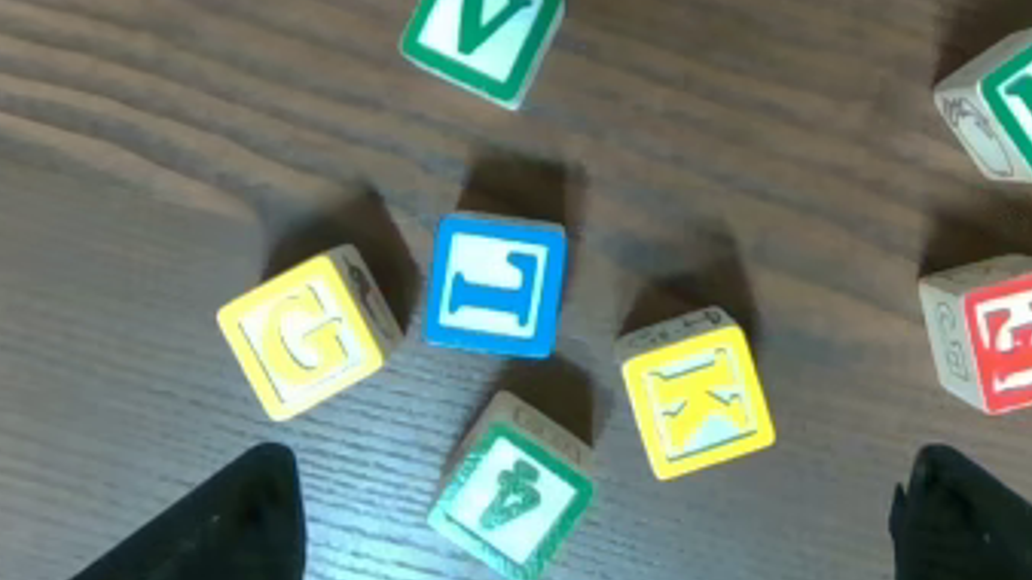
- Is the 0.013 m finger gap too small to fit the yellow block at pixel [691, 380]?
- Yes.
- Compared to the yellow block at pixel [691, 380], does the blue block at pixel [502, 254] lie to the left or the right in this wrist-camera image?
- Left.
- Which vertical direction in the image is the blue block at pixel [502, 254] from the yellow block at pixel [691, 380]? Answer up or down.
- Up.
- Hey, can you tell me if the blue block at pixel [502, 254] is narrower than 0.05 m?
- Yes.
